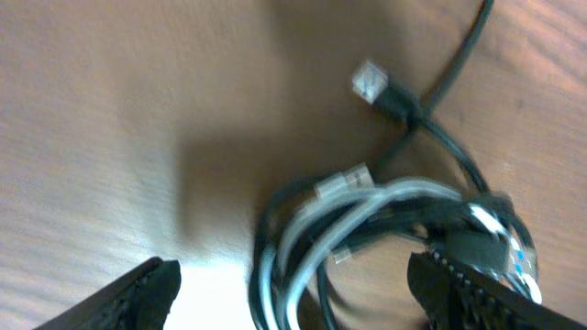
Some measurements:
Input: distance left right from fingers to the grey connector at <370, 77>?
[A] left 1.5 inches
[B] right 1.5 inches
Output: [B]
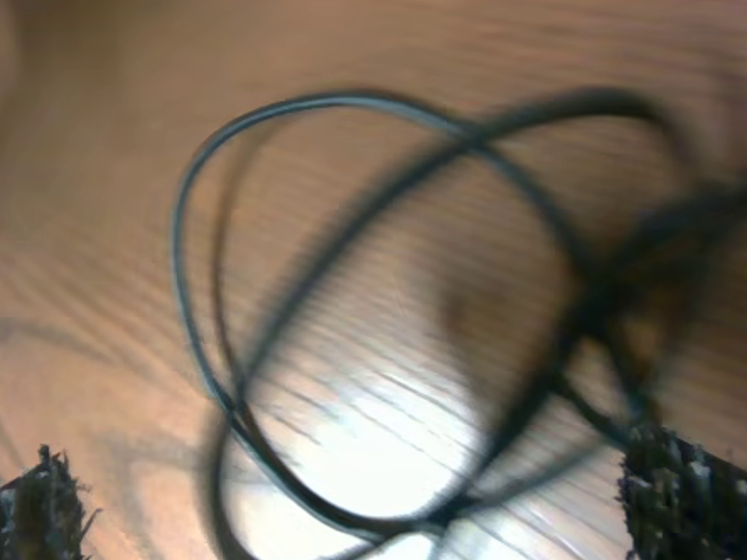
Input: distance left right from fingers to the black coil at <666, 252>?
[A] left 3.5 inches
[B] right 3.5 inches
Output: [B]
